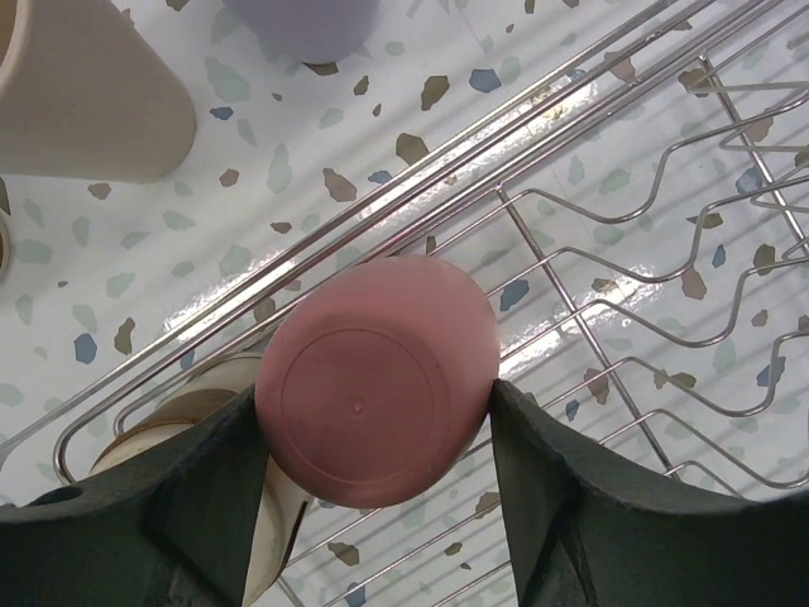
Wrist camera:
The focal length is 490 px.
**If the red-pink cup at pixel (377, 373) and the tan cup at pixel (94, 108) traded places in a tray, with the red-pink cup at pixel (377, 373) moving to where the tan cup at pixel (94, 108) is, which way in the image would the red-pink cup at pixel (377, 373) move, right or left?**
Left.

**If a robot asked for the leftmost of the red-pink cup at pixel (377, 373) and the tan cup at pixel (94, 108) picked the red-pink cup at pixel (377, 373), did it make a mistake?**
Yes.

